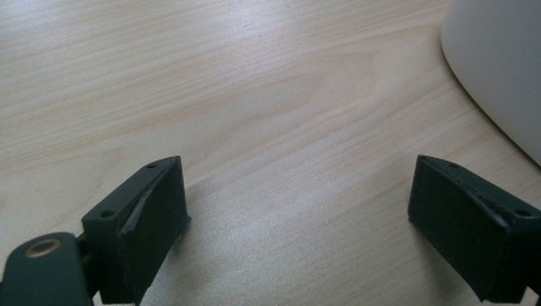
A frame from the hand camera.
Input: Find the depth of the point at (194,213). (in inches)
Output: Roughly 4.5 in from the viewpoint.
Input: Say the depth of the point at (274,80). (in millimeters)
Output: About 144 mm.
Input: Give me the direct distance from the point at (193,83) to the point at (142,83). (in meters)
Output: Just about 0.027 m.
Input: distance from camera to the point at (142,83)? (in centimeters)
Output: Approximately 14.4 cm.
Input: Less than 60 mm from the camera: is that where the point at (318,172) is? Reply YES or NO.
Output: NO.
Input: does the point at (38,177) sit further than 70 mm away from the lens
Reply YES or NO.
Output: YES.
